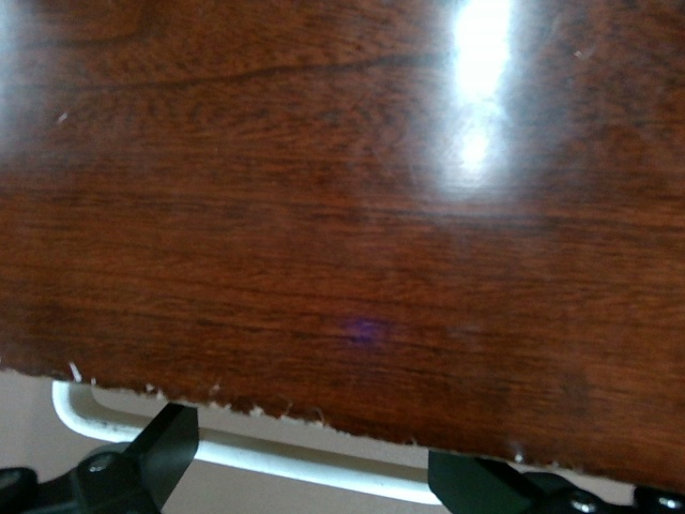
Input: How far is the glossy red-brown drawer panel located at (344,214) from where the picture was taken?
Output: 10.1 cm
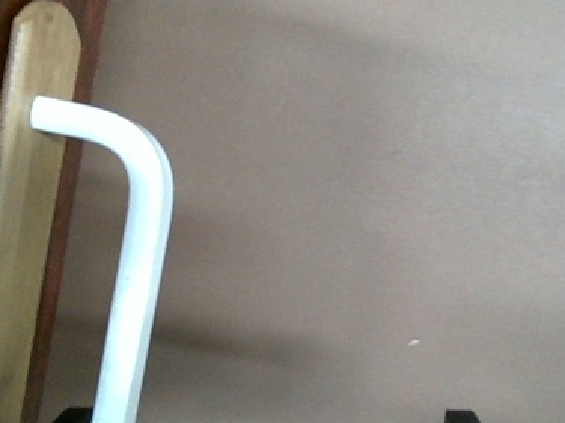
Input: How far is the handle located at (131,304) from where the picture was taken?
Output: 12.9 cm
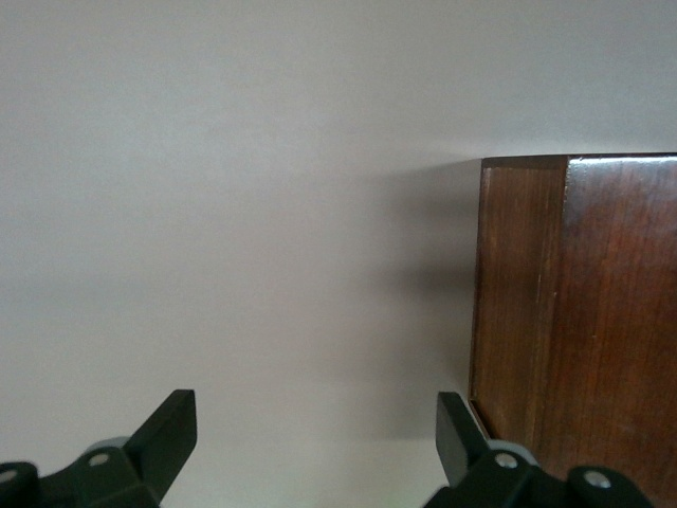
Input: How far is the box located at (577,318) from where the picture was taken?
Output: 34.5 cm
